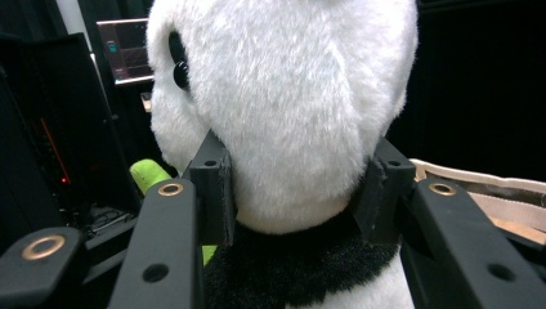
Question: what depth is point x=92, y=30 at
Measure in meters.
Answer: 1.532 m, roughly.

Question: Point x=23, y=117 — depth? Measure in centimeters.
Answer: 146.8 cm, roughly.

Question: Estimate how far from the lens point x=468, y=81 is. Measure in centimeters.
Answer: The depth is 80.2 cm.

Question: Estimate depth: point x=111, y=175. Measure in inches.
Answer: 66.0 in from the camera.

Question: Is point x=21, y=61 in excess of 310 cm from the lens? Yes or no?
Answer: No

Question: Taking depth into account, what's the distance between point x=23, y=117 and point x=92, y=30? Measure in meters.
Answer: About 0.593 m apart.

